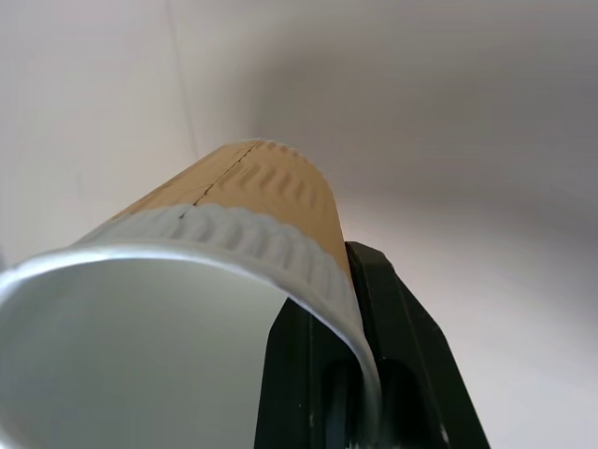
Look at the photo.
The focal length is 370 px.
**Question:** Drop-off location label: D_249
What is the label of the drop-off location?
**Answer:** D_249

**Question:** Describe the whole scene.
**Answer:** A white paper cup with a tan ribbed sleeve fills the lower left, seen very close to the camera. Black gripper fingers are beside it at the bottom. The background is a plain, pale surface with a soft shadow across it.

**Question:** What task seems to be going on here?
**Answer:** A gripper seems to be holding or picking up a paper cup.

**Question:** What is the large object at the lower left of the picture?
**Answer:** A paper cup

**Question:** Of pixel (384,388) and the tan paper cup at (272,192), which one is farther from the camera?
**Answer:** tan paper cup at (272,192)

